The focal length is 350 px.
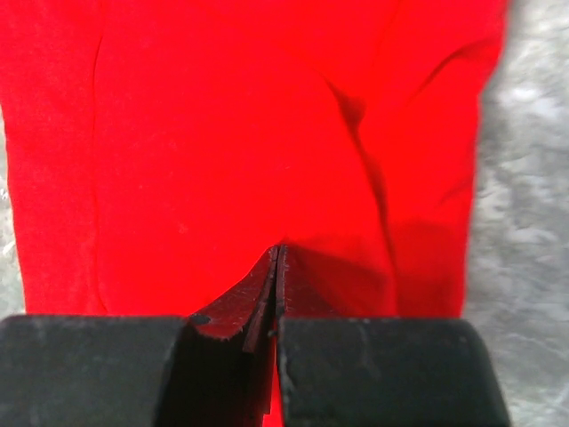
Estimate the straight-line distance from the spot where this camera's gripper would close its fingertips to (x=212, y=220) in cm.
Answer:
3.7

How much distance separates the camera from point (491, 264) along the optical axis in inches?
5.12

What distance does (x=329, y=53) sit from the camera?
0.429ft

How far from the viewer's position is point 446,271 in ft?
0.417

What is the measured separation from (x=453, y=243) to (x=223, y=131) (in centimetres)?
10.3

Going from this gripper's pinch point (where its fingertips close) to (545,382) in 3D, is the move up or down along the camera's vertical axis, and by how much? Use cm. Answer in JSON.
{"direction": "down", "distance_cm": 4.6}

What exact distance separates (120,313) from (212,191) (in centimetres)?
8.9

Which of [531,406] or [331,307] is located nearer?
[331,307]

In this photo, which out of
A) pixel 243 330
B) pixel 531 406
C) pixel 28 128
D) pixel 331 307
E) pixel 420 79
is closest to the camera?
pixel 243 330

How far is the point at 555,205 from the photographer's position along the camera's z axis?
120 mm

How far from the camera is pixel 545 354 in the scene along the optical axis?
0.128m

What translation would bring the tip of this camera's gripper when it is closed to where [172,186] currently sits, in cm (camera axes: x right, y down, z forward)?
(-5.1, -3.1, 1.8)

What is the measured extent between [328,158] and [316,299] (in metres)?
0.063

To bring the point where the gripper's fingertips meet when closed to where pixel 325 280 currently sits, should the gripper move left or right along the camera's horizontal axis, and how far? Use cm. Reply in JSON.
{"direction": "right", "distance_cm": 1.9}

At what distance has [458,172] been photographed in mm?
117

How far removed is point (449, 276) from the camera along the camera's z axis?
0.417 ft

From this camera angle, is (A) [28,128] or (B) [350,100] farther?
(A) [28,128]

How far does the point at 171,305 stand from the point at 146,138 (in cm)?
8.4

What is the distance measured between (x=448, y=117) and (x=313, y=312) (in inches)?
3.04

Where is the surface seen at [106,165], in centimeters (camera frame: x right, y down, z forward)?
(-9.5, -2.4, 17.8)

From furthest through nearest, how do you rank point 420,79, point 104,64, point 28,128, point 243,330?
point 28,128
point 104,64
point 420,79
point 243,330

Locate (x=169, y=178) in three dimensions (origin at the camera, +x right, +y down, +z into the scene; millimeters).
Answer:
(-58, -16, 167)

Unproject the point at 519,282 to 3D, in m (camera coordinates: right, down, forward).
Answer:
(0.084, 0.026, 0.128)

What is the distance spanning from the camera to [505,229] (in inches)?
4.98

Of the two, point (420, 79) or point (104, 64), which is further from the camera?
point (104, 64)

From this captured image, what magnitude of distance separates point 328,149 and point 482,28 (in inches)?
2.42

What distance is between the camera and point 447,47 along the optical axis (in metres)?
0.108
